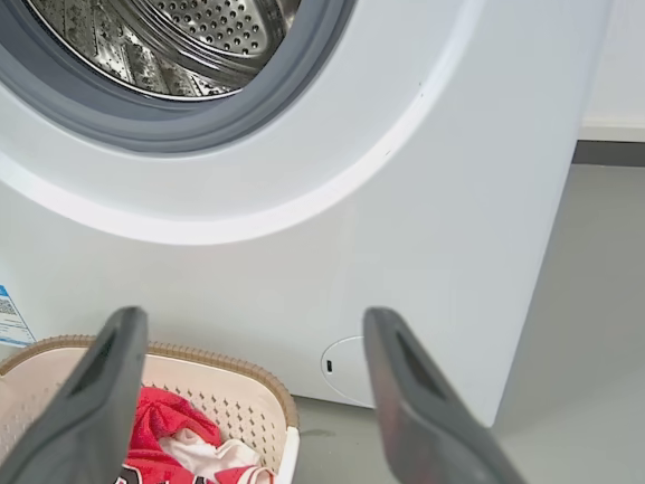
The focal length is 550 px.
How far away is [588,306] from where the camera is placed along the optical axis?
0.744 meters

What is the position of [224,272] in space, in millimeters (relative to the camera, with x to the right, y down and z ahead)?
(-91, 27, 498)

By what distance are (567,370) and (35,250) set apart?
60.2 centimetres

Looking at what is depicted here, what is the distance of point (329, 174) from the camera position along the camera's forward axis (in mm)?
435

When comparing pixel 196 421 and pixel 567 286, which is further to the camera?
pixel 567 286

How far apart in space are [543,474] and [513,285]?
23.3 centimetres

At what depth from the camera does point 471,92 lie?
363 mm

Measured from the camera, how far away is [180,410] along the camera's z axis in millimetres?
521

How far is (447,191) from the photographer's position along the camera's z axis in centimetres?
40.8

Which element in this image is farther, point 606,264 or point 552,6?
point 606,264

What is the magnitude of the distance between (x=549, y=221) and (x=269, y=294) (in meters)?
0.233

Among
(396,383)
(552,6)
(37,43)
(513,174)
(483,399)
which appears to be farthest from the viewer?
(483,399)

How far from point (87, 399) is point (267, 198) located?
38.5 cm

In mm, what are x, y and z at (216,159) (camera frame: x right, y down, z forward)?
(-87, -68, 448)

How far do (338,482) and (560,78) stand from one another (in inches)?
16.16

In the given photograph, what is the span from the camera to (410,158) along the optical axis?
397 millimetres

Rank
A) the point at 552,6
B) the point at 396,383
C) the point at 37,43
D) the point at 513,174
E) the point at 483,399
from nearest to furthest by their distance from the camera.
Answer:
the point at 396,383
the point at 552,6
the point at 513,174
the point at 37,43
the point at 483,399

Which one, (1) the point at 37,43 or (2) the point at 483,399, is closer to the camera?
(1) the point at 37,43

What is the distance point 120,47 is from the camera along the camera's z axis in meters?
0.727

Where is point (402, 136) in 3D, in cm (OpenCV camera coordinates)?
(5.2, -7.1, 39.1)

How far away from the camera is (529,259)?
0.430m

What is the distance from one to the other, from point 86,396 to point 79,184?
0.459 meters

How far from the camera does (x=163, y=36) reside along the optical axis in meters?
0.766
